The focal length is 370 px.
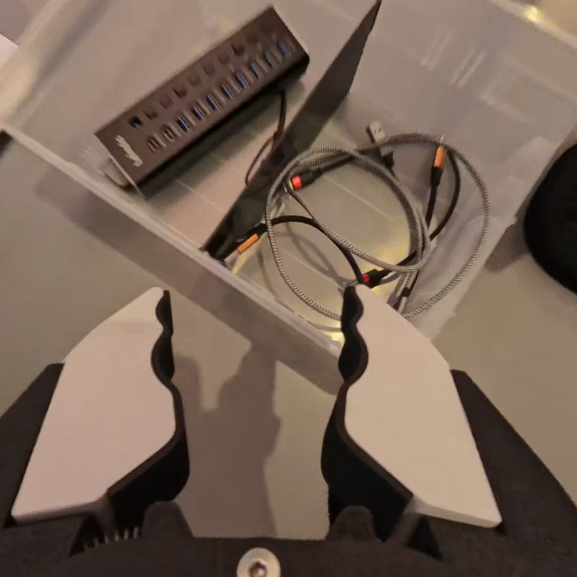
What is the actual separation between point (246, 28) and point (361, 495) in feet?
1.05

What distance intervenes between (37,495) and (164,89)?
285 mm

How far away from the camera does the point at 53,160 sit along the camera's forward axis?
194mm

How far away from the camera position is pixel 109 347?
91 mm

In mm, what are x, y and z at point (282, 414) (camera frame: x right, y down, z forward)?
(-5, 97, 273)

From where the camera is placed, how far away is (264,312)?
0.28 meters

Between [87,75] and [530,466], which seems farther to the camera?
[87,75]

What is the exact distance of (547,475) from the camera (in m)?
0.07

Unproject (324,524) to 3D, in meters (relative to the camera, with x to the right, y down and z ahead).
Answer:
(0.026, 0.175, 0.261)

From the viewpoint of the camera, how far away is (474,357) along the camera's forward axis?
0.29 meters

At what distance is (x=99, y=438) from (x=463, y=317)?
0.28 metres

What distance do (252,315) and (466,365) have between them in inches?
6.61

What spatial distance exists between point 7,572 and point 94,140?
1.020 ft

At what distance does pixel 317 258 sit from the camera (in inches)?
11.64

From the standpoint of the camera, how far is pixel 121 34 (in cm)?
26.0

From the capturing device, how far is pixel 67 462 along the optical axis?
6.2 cm

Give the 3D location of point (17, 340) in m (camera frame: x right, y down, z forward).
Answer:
(-0.212, 0.042, 0.270)

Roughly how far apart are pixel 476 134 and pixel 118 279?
0.29 meters

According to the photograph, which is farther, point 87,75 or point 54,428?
point 87,75

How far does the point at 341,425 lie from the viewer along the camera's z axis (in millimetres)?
74
